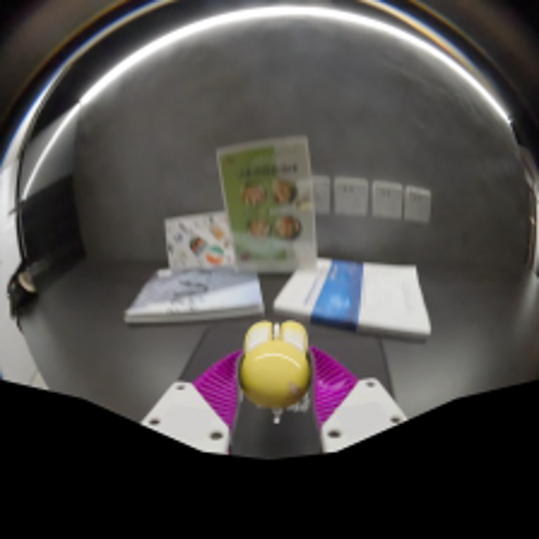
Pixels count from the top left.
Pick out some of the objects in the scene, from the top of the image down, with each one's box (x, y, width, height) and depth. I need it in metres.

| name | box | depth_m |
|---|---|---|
| white wall socket | [334, 176, 34, 41] | 0.486 |
| white wall socket | [313, 176, 19, 38] | 0.489 |
| white wall socket | [373, 180, 29, 39] | 0.467 |
| white wall socket | [404, 185, 27, 39] | 0.456 |
| white book with blue band | [274, 257, 157, 80] | 0.394 |
| black mat | [180, 322, 212, 138] | 0.181 |

